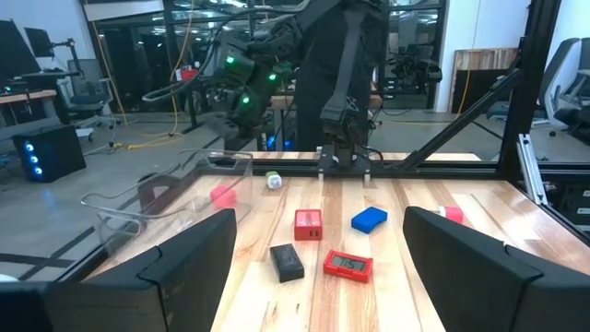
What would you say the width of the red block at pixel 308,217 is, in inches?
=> 1.8in
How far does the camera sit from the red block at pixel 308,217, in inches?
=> 20.0in
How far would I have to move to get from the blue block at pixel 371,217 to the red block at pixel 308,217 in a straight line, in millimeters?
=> 113mm
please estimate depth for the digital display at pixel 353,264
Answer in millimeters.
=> 412mm
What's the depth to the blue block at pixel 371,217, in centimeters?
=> 52.2cm
